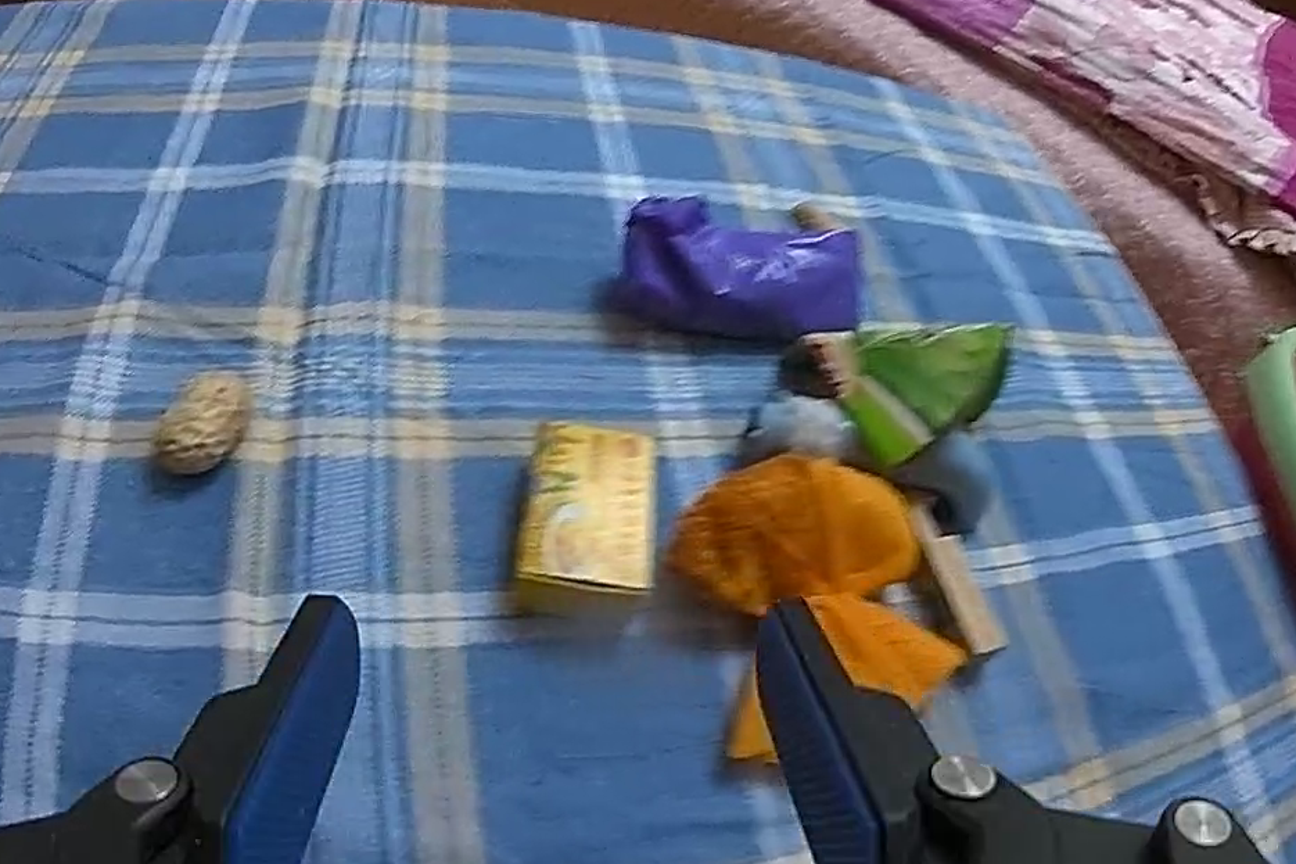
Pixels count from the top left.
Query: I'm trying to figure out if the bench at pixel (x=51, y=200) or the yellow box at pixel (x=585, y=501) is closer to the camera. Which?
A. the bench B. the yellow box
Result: B
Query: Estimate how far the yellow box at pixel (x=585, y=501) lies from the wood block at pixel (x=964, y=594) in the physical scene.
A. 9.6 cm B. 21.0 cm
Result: A
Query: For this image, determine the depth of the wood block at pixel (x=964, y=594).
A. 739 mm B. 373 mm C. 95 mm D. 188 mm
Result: D
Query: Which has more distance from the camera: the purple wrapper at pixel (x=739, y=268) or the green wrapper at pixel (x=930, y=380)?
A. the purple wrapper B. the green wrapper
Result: A
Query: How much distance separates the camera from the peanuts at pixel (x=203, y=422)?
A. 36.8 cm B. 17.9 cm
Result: B
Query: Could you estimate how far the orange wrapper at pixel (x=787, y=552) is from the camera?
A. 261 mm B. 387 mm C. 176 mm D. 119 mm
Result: C
